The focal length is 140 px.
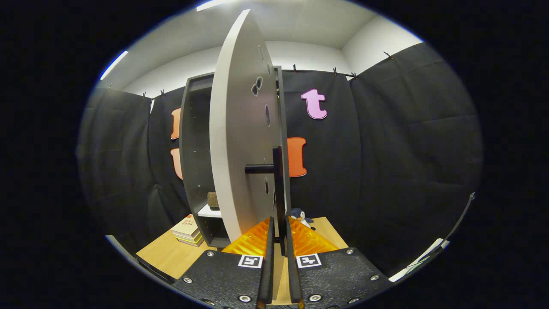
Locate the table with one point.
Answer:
(167, 255)

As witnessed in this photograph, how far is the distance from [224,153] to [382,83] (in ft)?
3.823

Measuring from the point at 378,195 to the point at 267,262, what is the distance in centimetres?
109.6

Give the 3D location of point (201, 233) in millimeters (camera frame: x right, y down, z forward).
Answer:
(-310, 342, 433)

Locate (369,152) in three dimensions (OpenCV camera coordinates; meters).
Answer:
(0.678, -0.061, 0.882)

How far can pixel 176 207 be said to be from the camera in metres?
0.880

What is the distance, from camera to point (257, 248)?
0.079m

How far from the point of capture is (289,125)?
888mm

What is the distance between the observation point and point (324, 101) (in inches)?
35.10

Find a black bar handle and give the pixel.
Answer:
(278, 171)

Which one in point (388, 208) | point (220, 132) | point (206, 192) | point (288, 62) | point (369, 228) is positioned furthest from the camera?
point (288, 62)

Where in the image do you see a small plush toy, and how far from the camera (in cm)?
(302, 216), 65.8 cm

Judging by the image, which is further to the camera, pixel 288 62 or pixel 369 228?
pixel 288 62

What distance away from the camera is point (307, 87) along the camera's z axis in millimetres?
887

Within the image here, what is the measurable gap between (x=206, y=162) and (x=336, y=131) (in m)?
0.833

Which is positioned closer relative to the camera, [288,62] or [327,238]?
[327,238]

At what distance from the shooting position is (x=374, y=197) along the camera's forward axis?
0.856 m

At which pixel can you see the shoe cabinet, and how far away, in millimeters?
[191, 141], 468 millimeters

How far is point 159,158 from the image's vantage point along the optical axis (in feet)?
2.814

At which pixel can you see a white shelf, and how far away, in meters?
(209,210), 0.473 meters

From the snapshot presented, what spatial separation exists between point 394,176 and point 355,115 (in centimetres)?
58.6

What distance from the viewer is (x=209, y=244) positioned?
445 mm
